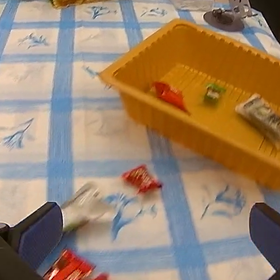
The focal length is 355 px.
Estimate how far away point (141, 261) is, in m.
0.318
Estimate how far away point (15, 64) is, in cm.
51.1
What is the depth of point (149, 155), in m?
0.417
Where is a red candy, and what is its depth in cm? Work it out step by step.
Pixel: (141, 179)
Endpoints: (131, 169), (150, 192)
Span in the image = sqrt((150 - 131)^2 + (192 - 169)^2) = 30 px
Physical span ≈ 3.3 cm
Depth = focal length * physical span / span in the image = 355 * 3.3 / 30 = 39.0 cm
